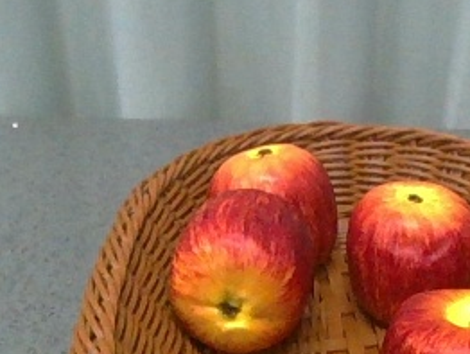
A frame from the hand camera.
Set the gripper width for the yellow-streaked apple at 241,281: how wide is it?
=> 6.2 cm
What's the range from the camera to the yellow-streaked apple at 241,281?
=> 30.8 cm
